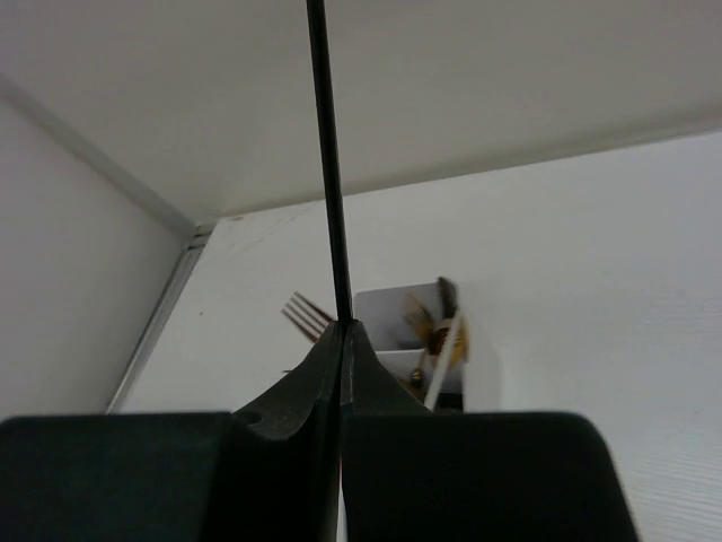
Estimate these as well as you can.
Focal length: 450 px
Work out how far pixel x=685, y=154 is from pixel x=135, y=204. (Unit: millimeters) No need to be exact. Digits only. 864
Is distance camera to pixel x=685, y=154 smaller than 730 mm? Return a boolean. True
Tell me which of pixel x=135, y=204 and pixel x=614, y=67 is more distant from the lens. pixel x=135, y=204
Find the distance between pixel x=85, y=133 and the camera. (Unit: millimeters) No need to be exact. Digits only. 719
